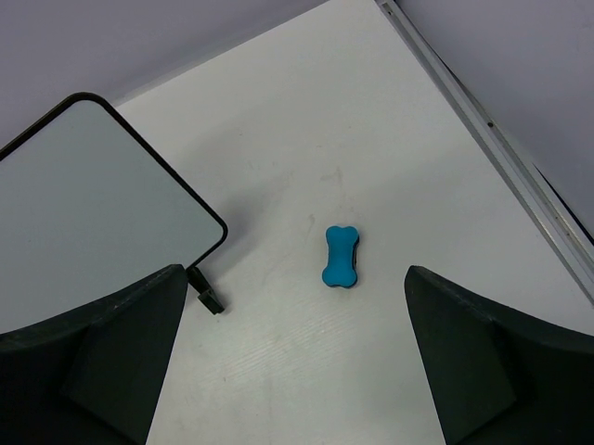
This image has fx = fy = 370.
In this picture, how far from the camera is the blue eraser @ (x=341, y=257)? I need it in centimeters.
Approximately 42.3 centimeters.
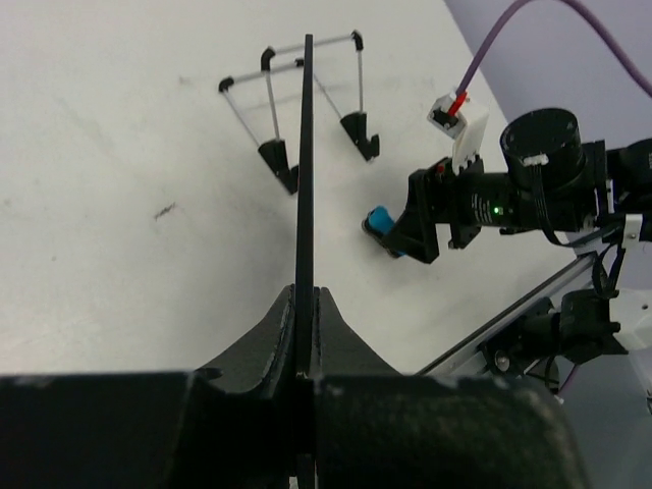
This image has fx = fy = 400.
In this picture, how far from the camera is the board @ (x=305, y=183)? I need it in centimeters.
Approximately 15.7 centimeters.
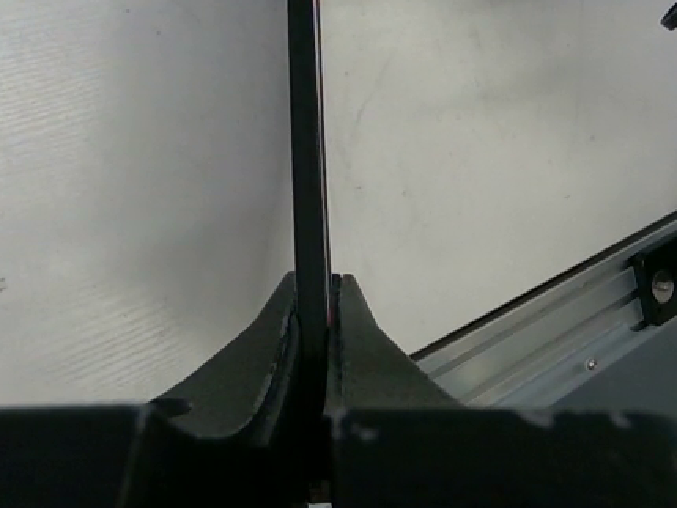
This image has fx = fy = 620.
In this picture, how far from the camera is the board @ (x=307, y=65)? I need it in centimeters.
Approximately 12.9 centimeters.
